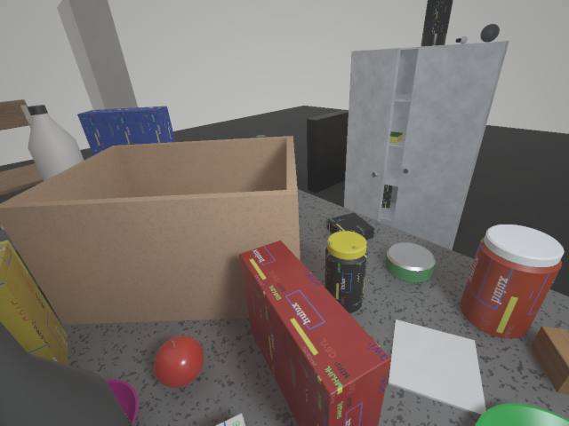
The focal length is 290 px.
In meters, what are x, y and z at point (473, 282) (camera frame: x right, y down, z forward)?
(0.274, 0.101, 0.417)

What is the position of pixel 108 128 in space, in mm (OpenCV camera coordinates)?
(-415, -200, 677)

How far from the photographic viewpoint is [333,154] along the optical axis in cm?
233.2

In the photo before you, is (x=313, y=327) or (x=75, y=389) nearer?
(x=75, y=389)

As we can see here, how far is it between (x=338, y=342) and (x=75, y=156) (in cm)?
68.9

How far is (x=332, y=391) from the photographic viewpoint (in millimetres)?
214

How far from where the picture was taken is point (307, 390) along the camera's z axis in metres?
0.261

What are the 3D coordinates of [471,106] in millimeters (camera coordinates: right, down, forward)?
(719, -408, 1106)

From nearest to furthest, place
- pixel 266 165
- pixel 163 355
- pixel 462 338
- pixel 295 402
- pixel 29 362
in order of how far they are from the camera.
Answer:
pixel 29 362 < pixel 295 402 < pixel 163 355 < pixel 462 338 < pixel 266 165

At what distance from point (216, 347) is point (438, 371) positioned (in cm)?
30.5

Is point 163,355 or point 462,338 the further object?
point 462,338

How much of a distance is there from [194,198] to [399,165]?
144.0 centimetres

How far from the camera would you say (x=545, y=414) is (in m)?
0.309

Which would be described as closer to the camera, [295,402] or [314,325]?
[314,325]

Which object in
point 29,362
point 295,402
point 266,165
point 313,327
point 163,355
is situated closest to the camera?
point 29,362

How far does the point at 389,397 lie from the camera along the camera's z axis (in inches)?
13.87

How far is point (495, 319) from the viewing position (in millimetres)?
400

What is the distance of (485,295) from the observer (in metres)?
0.398

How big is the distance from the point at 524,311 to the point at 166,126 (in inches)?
29.97

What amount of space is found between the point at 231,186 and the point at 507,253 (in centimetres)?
52.0

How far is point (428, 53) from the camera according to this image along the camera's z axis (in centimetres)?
111.5

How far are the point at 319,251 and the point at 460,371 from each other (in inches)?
12.39

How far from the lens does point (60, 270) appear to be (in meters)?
0.425
